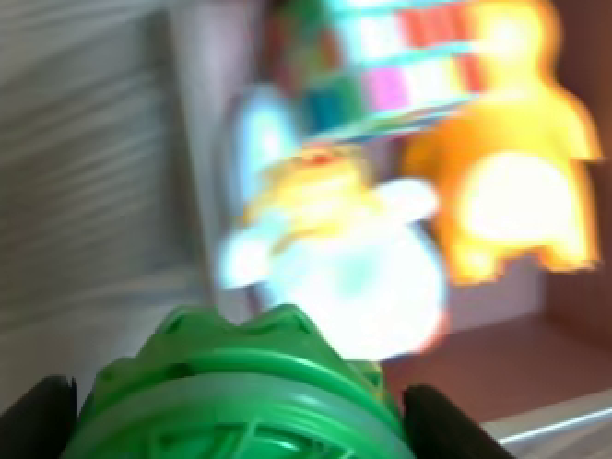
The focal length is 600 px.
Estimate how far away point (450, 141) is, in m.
0.27
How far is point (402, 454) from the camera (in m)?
0.07
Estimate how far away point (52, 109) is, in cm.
27.1
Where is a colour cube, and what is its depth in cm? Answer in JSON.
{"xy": [373, 61], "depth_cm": 21.4}
